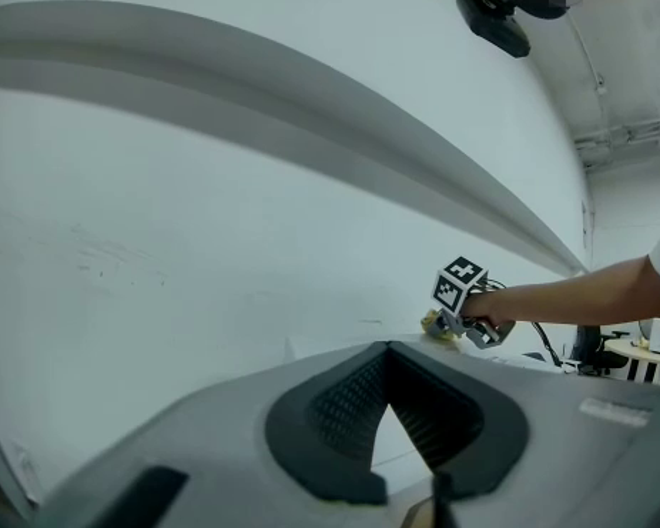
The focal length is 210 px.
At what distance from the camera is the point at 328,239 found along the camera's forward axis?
1.720 ft

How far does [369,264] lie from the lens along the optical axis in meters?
0.566

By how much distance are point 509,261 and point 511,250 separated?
0.063 metres

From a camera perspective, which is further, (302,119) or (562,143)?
(562,143)

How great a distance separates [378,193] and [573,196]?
211.6 centimetres

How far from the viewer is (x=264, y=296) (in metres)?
0.480

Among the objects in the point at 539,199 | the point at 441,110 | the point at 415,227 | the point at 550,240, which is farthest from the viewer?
the point at 550,240

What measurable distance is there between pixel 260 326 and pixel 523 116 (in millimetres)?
1420

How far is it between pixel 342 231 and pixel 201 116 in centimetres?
43.3

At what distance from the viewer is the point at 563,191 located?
0.924 meters

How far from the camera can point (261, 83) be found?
0.411 meters

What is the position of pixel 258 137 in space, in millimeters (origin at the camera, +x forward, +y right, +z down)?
(454, -176, -285)

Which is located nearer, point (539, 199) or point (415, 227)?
point (415, 227)

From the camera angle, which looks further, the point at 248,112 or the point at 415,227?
the point at 415,227

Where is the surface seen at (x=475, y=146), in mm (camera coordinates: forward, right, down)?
(489, 425, -354)

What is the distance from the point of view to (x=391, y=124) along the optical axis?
461 millimetres

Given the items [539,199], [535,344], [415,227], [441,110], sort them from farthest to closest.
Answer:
[535,344] → [539,199] → [415,227] → [441,110]

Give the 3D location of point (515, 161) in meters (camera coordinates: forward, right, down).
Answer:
(0.593, 0.722, -0.402)

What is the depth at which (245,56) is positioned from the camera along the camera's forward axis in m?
0.330

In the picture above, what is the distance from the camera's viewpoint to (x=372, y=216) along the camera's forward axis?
22.15 inches

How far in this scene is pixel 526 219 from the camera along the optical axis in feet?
2.491

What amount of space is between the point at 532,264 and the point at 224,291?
154.9 cm

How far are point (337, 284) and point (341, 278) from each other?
18 mm
